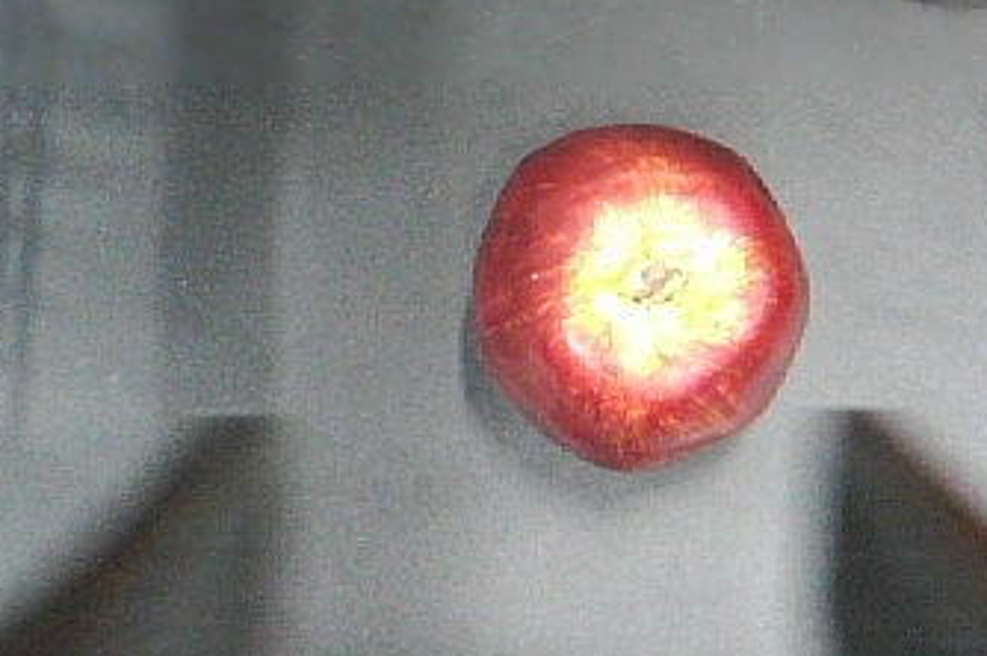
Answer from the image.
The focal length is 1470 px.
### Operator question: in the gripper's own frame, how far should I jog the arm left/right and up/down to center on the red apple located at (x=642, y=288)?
right 2.1 centimetres / down 5.7 centimetres

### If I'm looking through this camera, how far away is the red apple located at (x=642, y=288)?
29.0 centimetres

